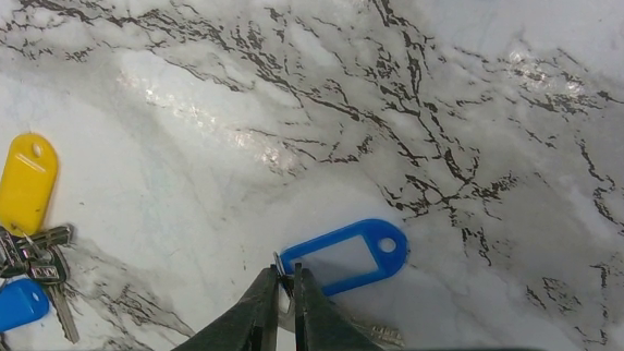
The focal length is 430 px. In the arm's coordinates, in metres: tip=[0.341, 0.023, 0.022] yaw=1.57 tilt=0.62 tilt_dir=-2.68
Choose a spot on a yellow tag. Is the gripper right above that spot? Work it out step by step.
Yellow tag: pixel (23, 196)
Where the gripper would land: (294, 266)
Offset right in the image ≈ -0.121 m
Offset up in the image ≈ 0.019 m
Image right, in the arm's axes = (cos(yaw), sin(yaw)) = (cos(1.57), sin(1.57)) = (0.001, 1.000)
Image up, in the arm's axes = (-sin(yaw), cos(yaw)) = (-1.000, 0.001)
Move = offset right × image right + offset up × image up = -0.121 × (0.001, 1.000) + 0.019 × (-1.000, 0.001) = (-0.019, -0.121) m
Target = tip + move = (0.341, 0.023) + (-0.019, -0.121) = (0.322, -0.098) m
Distance to move = √((-0.019)² + (-0.121)²) = 0.122 m
Lined up (within 0.02 m)? 0.122 ≥ 0.02, so no
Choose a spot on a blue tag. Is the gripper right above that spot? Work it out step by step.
Blue tag: pixel (21, 304)
Where the gripper would land: (294, 266)
Offset right in the image ≈ -0.143 m
Offset up in the image ≈ -0.038 m
Image right, in the arm's axes = (cos(yaw), sin(yaw)) = (cos(1.57), sin(1.57)) = (0.001, 1.000)
Image up, in the arm's axes = (-sin(yaw), cos(yaw)) = (-1.000, 0.001)
Move = offset right × image right + offset up × image up = -0.143 × (0.001, 1.000) + (-0.038) × (-1.000, 0.001) = (0.038, -0.143) m
Target = tip + move = (0.341, 0.023) + (0.038, -0.143) = (0.379, -0.120) m
Distance to move = √(0.038² + (-0.143)²) = 0.148 m
Lined up (within 0.02 m)? 0.148 ≥ 0.02, so no
